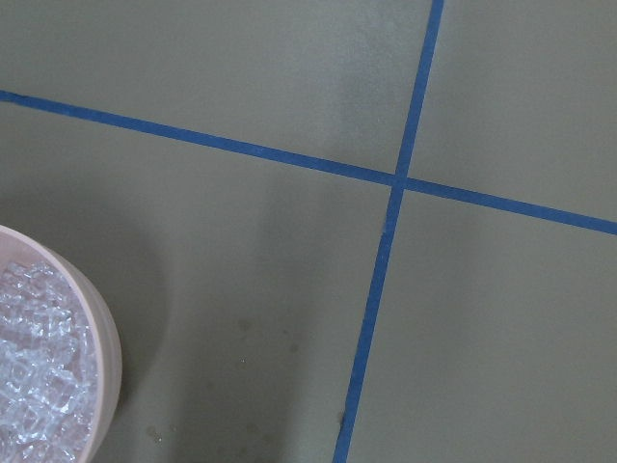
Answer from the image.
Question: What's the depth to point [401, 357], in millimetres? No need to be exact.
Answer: 347 millimetres

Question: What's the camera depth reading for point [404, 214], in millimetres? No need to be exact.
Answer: 362 millimetres

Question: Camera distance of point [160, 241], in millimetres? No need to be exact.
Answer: 365 millimetres

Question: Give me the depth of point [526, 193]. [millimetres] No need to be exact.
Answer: 362 millimetres

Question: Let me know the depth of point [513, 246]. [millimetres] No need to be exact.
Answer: 356 millimetres

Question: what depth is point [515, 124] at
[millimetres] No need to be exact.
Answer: 370 millimetres

